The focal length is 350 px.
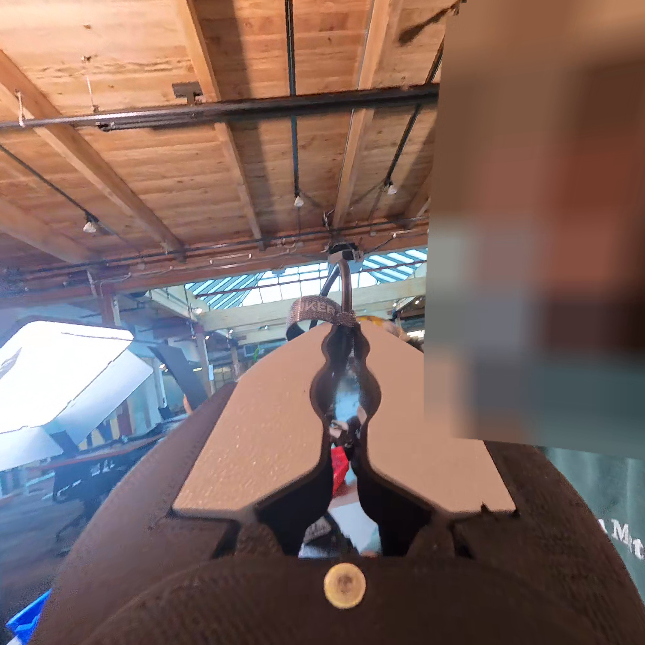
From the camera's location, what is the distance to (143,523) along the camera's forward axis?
0.200 ft

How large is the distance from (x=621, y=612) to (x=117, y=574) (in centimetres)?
7.7

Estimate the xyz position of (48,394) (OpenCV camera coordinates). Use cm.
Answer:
(-51.9, 14.3, 69.3)

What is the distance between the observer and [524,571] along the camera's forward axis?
0.163 feet

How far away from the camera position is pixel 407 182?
4.866 metres

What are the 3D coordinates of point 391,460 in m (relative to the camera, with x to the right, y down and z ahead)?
(0.015, 0.030, 0.070)

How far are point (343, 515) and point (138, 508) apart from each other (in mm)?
794

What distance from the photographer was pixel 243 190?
3.949 metres

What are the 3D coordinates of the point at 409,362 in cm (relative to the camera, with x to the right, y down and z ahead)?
(2.7, 1.3, 10.1)

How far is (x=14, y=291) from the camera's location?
5.320m

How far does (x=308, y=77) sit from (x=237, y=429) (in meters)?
3.529

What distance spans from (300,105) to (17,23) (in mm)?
1703

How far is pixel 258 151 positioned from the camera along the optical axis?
149.32 inches

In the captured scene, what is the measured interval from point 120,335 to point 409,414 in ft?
2.457

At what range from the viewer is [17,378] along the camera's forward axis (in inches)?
23.82

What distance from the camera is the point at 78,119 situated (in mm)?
2492

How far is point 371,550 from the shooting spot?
56.6cm

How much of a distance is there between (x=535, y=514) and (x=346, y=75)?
3603 millimetres
